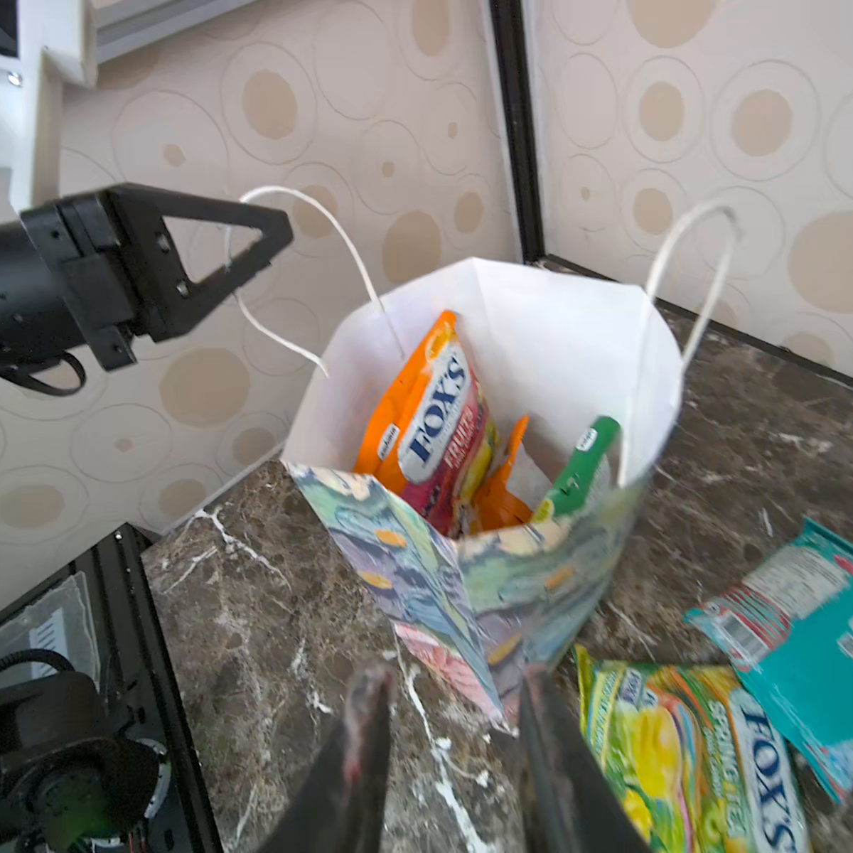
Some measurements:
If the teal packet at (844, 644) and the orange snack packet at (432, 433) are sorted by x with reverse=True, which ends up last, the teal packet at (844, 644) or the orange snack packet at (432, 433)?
the orange snack packet
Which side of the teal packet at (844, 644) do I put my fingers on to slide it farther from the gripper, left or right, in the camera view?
left
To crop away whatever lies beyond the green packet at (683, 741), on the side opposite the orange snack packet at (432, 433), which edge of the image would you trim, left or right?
right
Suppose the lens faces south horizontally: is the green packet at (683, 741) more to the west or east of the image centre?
west
